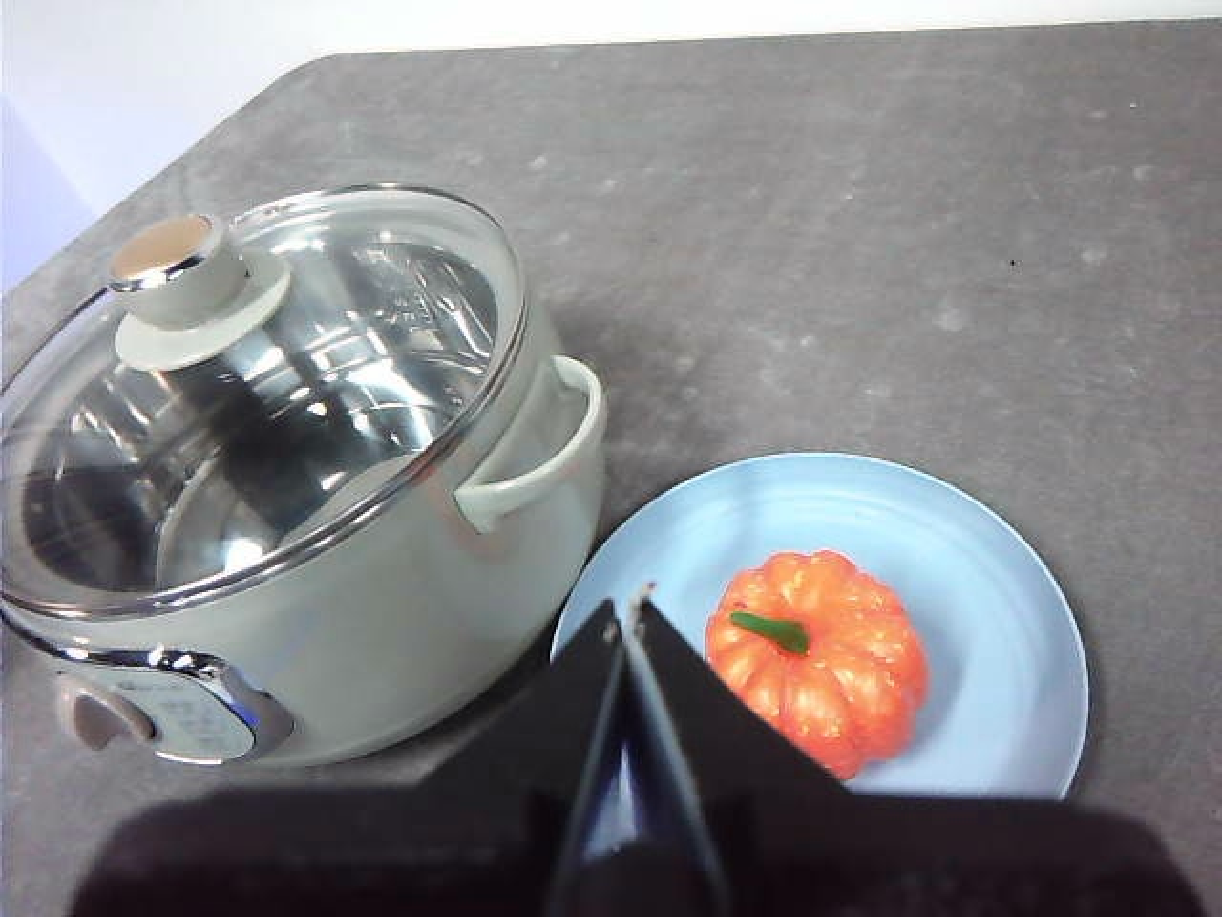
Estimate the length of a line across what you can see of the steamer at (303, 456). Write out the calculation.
True size: about 26.2 cm
Endpoints: (303, 193), (303, 767)
Apparent size = 767 - 193 = 574 px
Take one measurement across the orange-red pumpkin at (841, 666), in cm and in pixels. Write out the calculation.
True size: about 7.9 cm
Endpoints: (733, 577), (913, 725)
Apparent size = sqrt((913 - 733)^2 + (725 - 577)^2) = 233 px
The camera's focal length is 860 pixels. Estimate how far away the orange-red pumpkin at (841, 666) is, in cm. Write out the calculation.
Depth = focal length * true size / apparent size = 860 * 7.9 / 233 = 29.2 cm
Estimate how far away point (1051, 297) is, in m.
0.457
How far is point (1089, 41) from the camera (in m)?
0.613
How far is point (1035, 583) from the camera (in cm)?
33.2
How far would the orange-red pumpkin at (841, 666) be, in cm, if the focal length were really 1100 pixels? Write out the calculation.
Depth = focal length * true size / apparent size = 1100 * 7.9 / 233 = 37.3 cm
